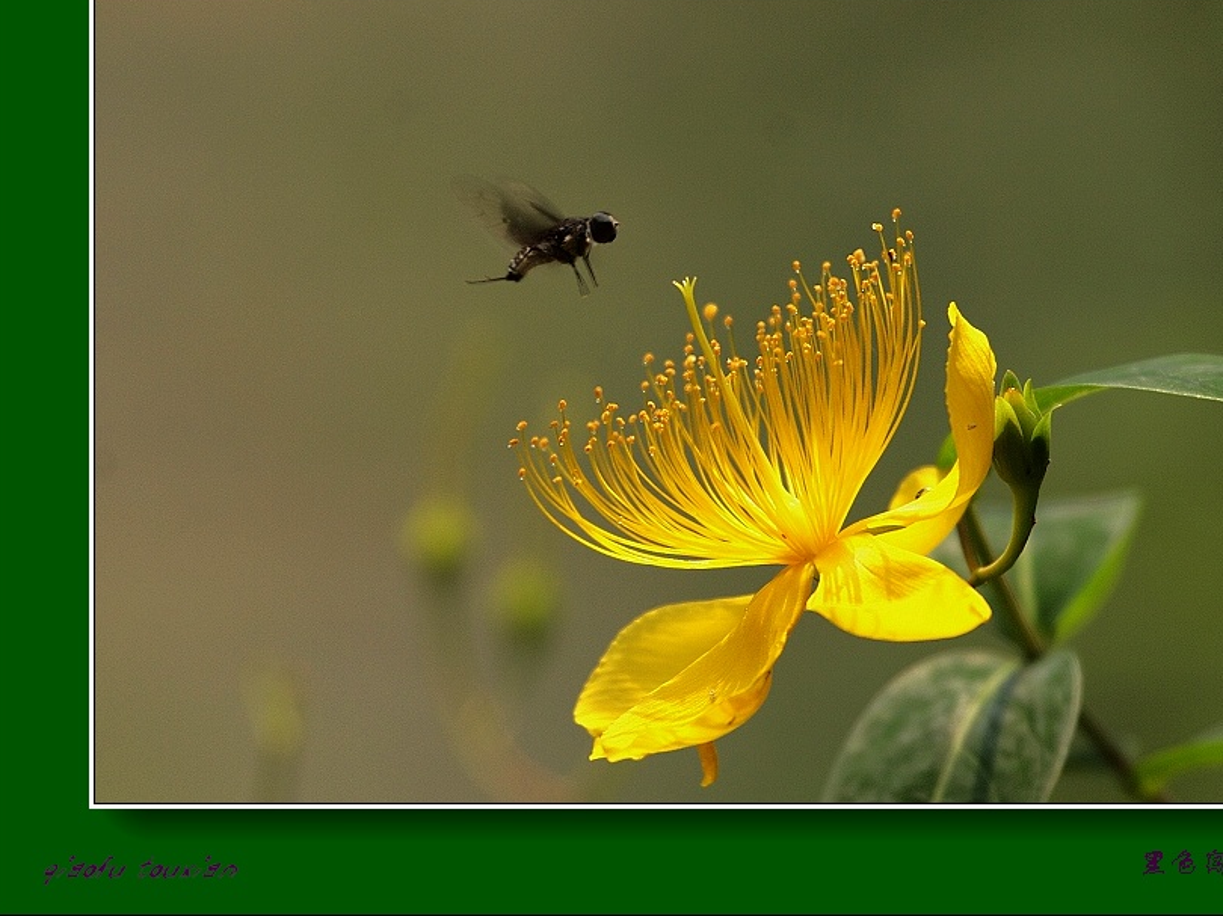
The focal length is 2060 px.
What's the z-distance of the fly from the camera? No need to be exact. Around 16cm
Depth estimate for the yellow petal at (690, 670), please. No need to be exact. Around 14cm
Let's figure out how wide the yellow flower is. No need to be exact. Around 4cm
